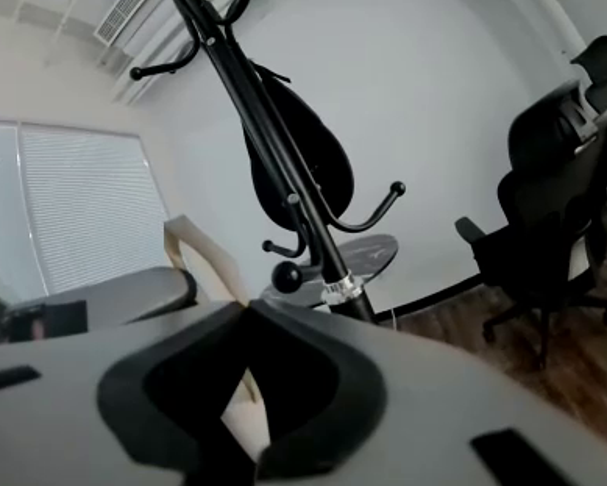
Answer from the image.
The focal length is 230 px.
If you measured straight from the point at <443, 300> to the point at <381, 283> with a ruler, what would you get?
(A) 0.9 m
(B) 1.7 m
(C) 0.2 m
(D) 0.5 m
D
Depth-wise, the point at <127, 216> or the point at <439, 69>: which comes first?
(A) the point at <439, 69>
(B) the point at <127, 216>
A
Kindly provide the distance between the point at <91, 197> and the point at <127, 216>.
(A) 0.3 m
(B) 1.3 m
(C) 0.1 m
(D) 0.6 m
A
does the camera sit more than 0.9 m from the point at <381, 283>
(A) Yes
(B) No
A
